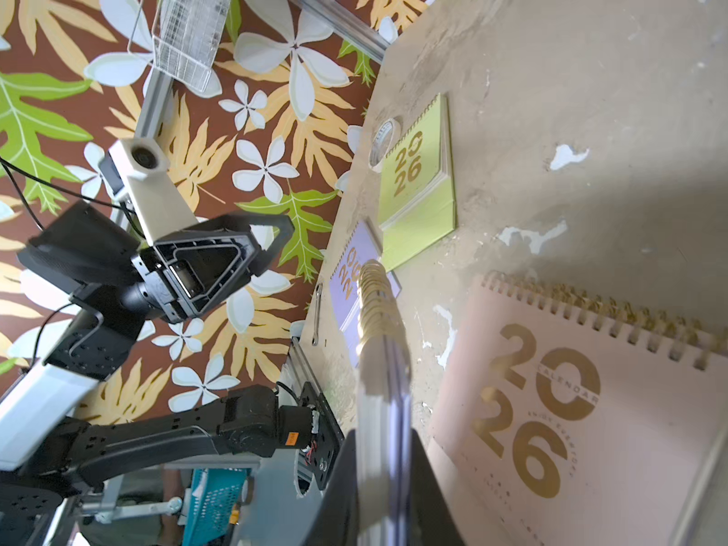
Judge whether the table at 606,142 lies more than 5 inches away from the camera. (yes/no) Yes
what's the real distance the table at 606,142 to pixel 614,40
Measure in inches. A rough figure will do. About 3 inches
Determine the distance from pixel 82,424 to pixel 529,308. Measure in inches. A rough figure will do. About 24 inches
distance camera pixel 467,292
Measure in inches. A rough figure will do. About 12 inches
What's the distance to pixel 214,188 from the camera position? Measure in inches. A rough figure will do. About 28 inches
